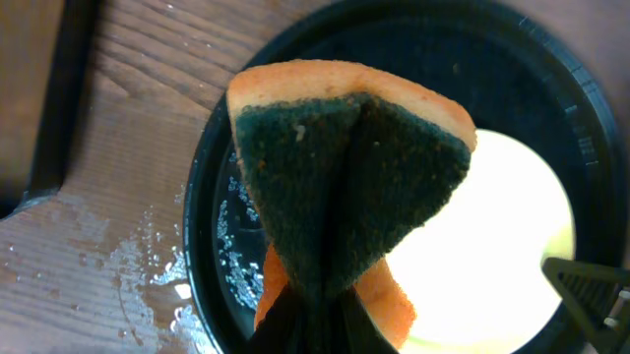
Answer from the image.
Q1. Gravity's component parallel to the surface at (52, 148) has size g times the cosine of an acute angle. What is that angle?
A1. 5°

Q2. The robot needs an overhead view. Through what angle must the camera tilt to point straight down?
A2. 9°

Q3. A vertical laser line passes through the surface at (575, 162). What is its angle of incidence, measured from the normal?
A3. 4°

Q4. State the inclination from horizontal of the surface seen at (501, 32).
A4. 42°

